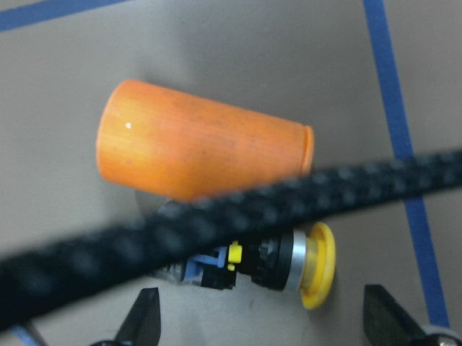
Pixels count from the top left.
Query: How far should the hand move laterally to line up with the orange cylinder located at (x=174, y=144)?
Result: 1.3 in left.
